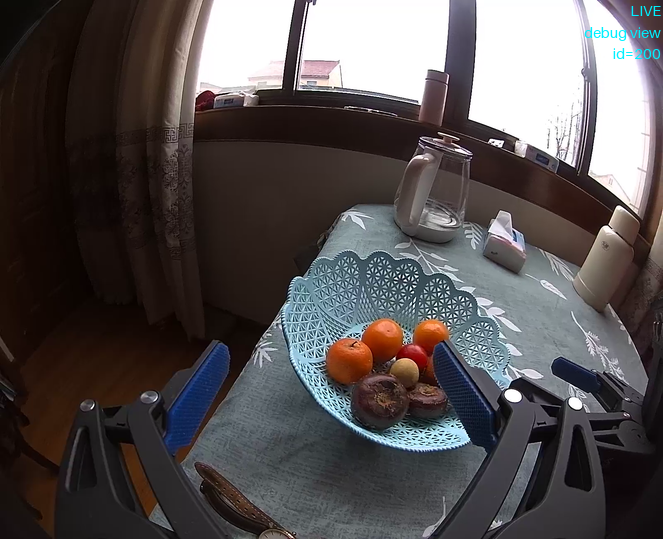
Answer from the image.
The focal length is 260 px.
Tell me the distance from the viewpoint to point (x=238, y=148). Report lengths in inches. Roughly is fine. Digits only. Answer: 28
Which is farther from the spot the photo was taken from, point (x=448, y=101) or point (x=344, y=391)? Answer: point (x=448, y=101)
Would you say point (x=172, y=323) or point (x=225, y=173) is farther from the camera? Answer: point (x=172, y=323)
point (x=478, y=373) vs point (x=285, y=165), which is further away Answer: point (x=285, y=165)
